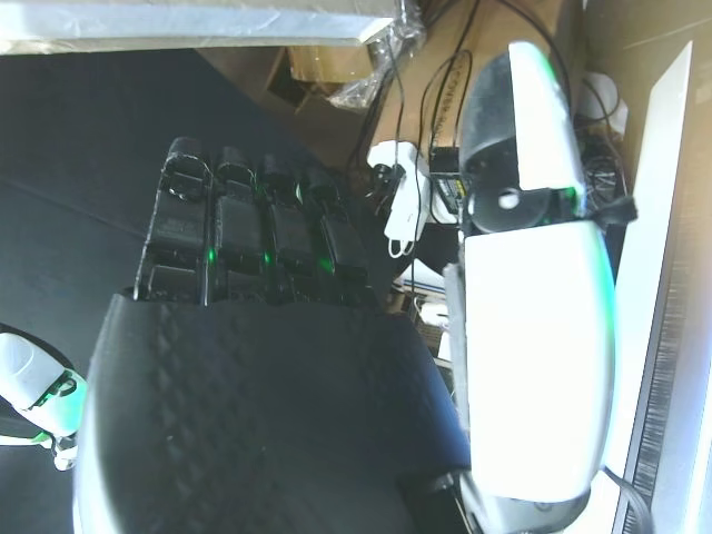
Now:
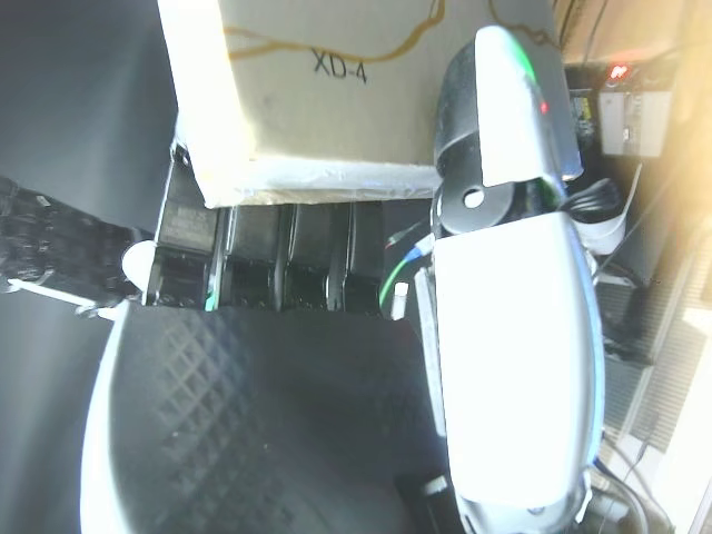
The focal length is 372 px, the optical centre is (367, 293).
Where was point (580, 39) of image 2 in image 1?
[449, 124]
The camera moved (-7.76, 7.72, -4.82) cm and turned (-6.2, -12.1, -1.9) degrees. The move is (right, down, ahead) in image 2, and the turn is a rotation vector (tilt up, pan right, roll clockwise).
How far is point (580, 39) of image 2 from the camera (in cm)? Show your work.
Match in image 1: (449, 124)
Lens distortion: too large to triangulate
Estimated depth ≈ 59.6 cm
